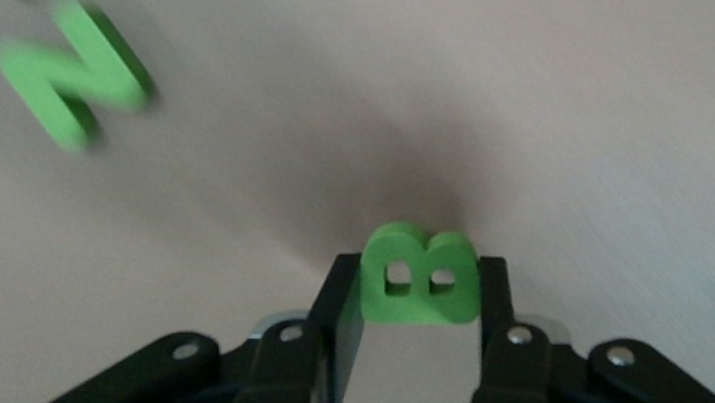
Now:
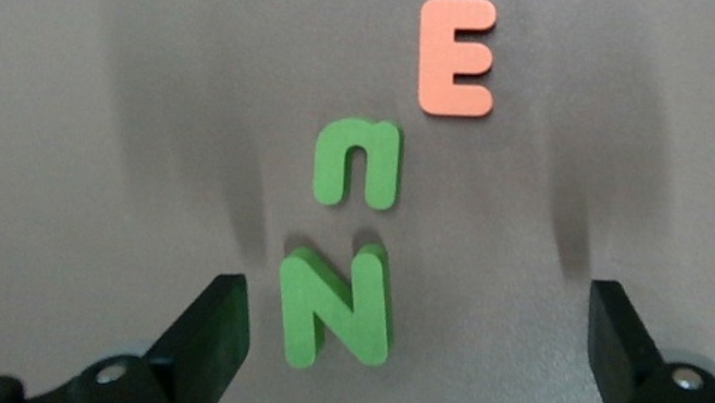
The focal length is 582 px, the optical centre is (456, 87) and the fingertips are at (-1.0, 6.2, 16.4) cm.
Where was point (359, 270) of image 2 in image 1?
[74, 33]
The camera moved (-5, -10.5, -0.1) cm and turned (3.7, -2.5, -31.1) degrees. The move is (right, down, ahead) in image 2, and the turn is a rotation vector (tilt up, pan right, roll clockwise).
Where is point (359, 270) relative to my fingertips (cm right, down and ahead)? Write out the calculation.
Same point in image 1: (74, 33)
Lens distortion: small
Corrected for the turn = (74, 33) rotated by (-3.7, 2.5, 31.1) degrees = (182, -106)
Shift in y = -106 - 270 = -376 px
Pixels from centre = -106 - 87 = -193 px
Depth = (focal length * move down - pixels from centre * move ahead) / shift = (582 * (-10.5) - (-193) * (-0.1)) / (-376) = (-6111 - 19.3) / (-376) = -6130.3 / (-376) = 16.3 cm
Right of the camera = (x - centre x) * depth / focal length = (359 - 456) * 16.3 / 582 = -2.7 cm
Down from the camera = (y - centre y) * depth / focal length = (270 - 87) * 16.3 / 582 = 5.1 cm
From the fingertips = (right, down, depth) - fingertips = (-2.7, 5.1, 16.3) - (-1.0, 6.2, 16.4) = (-1.7, -1.1, -0.1) cm
Between the fingers? maybe
